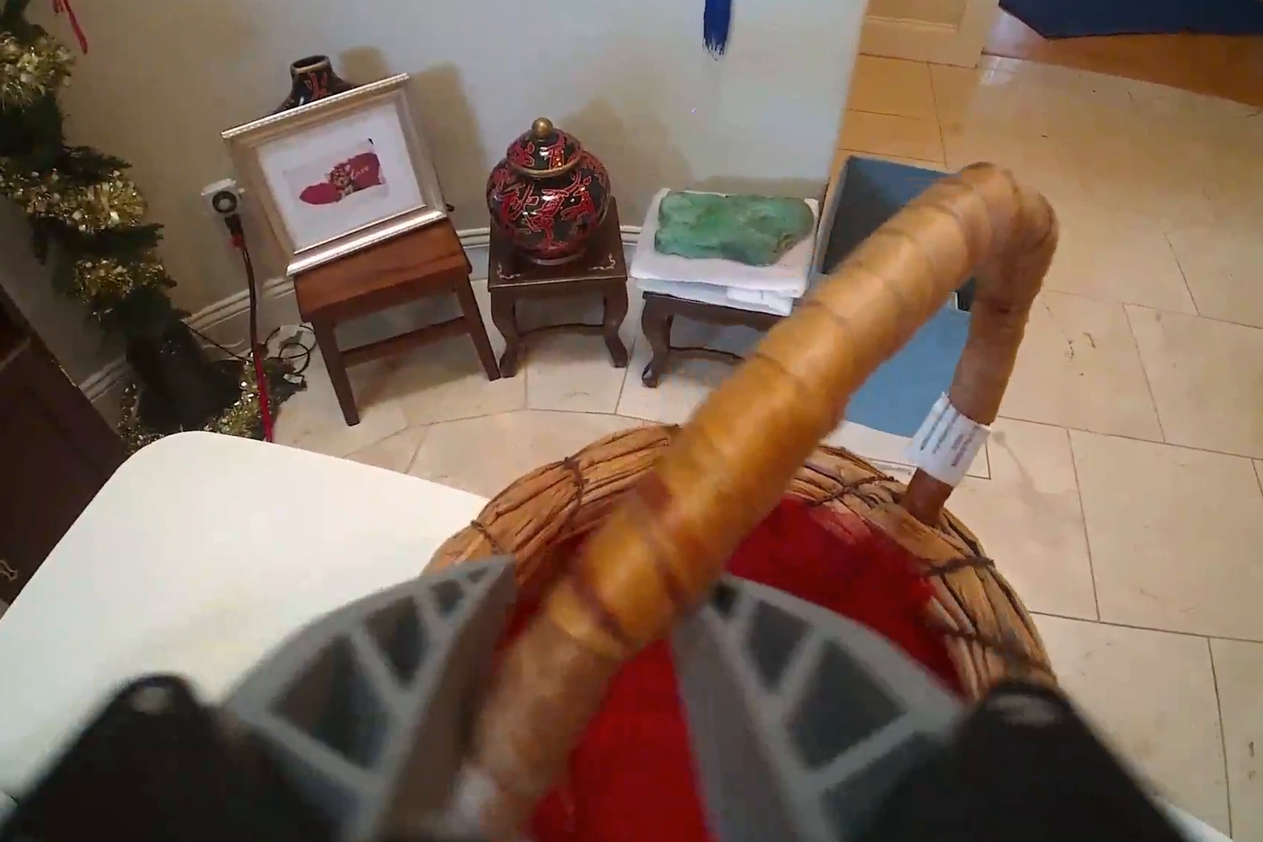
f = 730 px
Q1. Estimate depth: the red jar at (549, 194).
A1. 1207 millimetres

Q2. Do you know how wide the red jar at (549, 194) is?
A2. 200 millimetres

